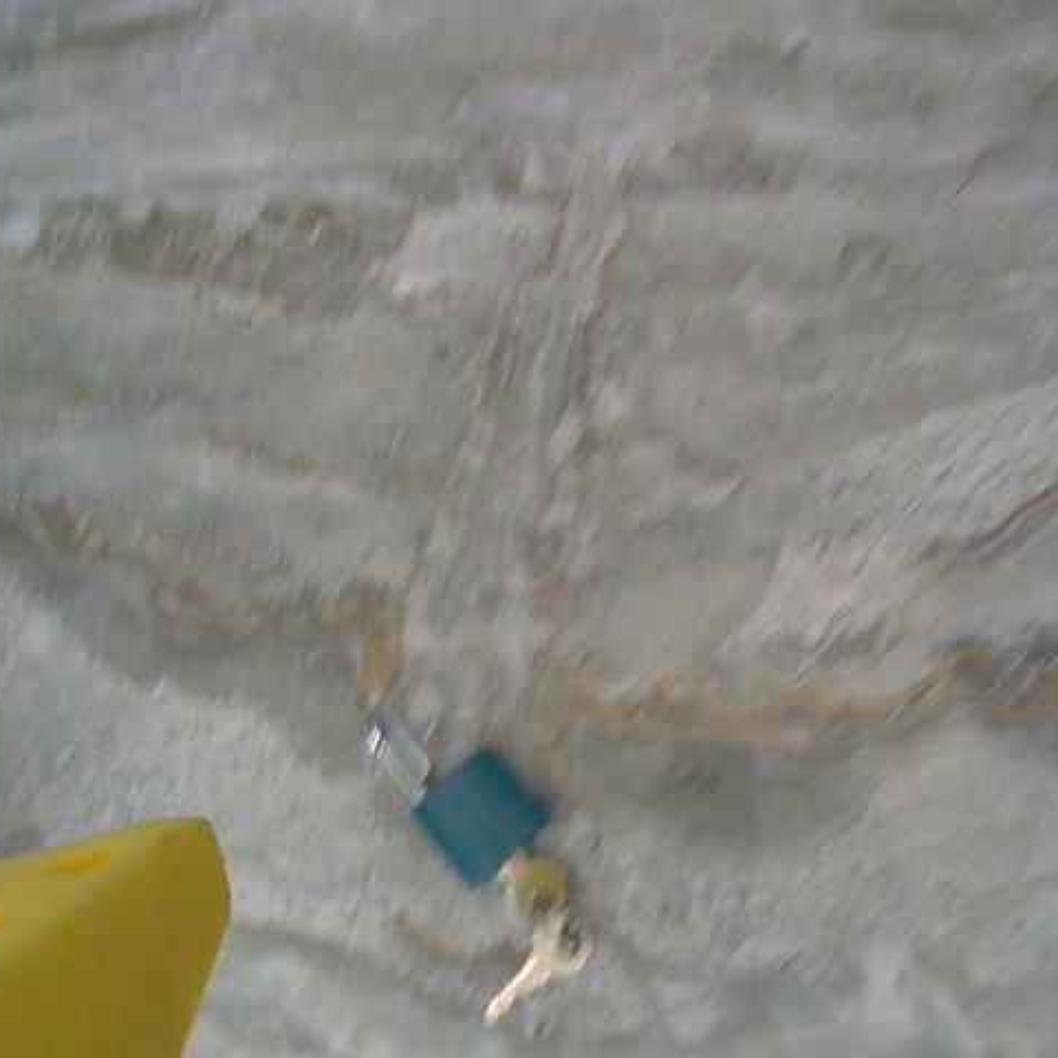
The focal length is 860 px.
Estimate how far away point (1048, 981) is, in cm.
19.7
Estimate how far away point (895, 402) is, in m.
0.24
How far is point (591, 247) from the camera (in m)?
0.26
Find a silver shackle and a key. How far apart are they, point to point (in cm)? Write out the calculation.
Silver shackle: at (400, 757), depth ~ 22.0 cm
Key: at (534, 955), depth ~ 20.4 cm
Offset in the image plane ~ 5.7 cm
Depth offset = 22.0 - 20.4 = 1.6 cm
Total distance = sqrt(offset in the image plane**2 + depth offset**2) = sqrt(5.7**2 + 1.6**2) = 5.9 cm
